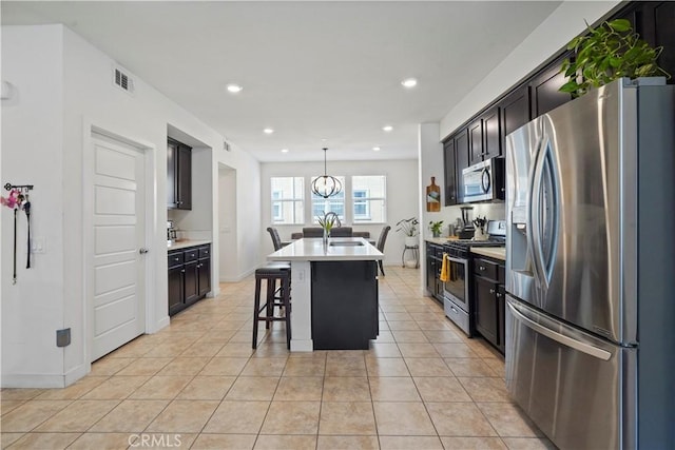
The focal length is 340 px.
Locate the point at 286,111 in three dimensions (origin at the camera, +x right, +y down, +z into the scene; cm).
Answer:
(-70, -155, 459)

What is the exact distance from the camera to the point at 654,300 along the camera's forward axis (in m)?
1.28

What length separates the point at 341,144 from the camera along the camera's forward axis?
6840mm

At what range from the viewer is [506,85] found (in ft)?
10.4

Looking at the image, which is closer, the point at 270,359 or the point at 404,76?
the point at 270,359

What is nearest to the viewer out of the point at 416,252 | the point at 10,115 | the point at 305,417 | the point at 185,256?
the point at 305,417

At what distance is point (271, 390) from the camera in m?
2.40

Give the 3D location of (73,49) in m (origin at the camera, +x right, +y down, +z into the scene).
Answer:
(-2.04, -1.36, 2.59)

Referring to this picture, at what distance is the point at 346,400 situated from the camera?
225 centimetres

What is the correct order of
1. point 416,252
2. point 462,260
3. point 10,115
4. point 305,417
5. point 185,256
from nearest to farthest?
point 305,417 → point 10,115 → point 462,260 → point 185,256 → point 416,252

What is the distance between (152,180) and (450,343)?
3.51 metres

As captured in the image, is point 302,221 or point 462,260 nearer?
point 462,260

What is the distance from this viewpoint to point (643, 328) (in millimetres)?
1284

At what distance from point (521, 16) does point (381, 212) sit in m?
6.42

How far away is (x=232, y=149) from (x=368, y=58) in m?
4.06

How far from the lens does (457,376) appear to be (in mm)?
2586

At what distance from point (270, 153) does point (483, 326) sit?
232 inches

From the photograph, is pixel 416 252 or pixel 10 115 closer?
pixel 10 115

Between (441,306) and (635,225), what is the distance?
137 inches

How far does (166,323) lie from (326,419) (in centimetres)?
267

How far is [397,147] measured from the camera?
712 cm

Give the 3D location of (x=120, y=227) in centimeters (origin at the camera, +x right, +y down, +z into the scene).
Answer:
(-208, 2, 323)

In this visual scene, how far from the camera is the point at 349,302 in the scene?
312 centimetres
